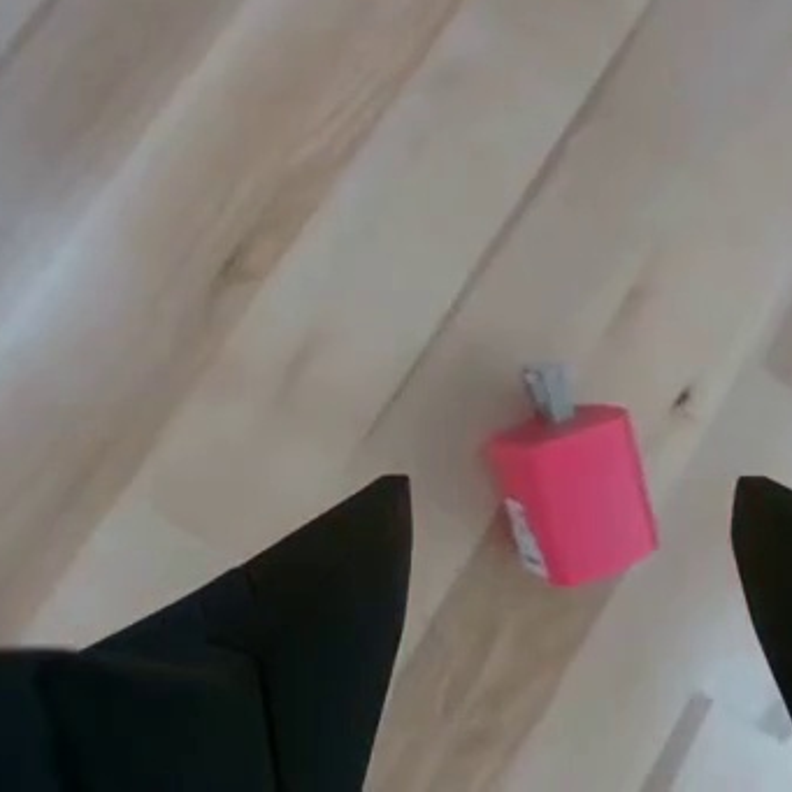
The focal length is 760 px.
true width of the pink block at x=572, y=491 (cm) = 4.2
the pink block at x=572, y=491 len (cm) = 5.9
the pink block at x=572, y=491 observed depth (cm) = 18.9
